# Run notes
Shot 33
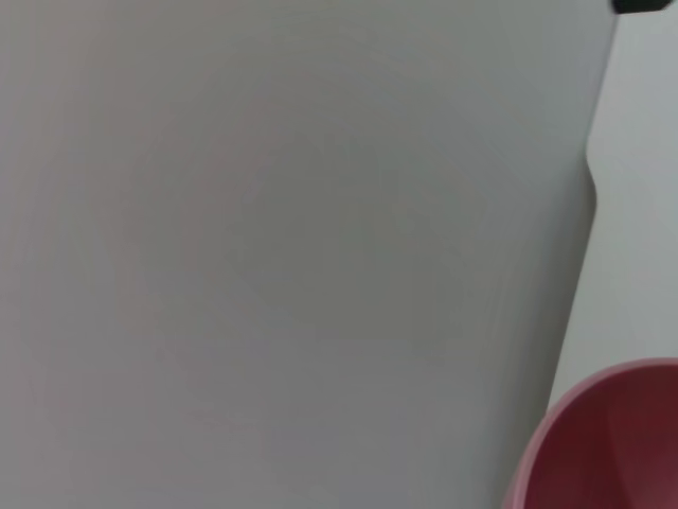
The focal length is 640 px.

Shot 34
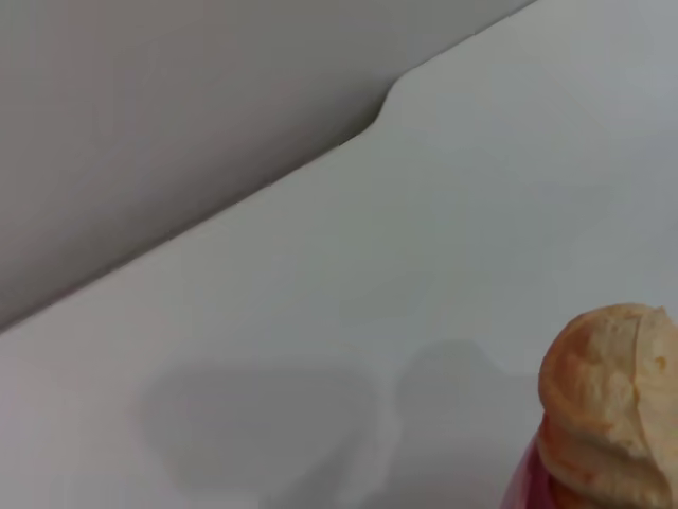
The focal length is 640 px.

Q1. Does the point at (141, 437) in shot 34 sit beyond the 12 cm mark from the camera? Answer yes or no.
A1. yes

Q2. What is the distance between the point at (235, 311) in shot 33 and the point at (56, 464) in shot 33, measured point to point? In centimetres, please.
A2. Estimated: 11 cm.

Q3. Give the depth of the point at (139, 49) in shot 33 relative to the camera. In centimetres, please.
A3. It's about 34 cm away.

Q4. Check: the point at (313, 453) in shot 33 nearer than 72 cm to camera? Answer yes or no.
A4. yes

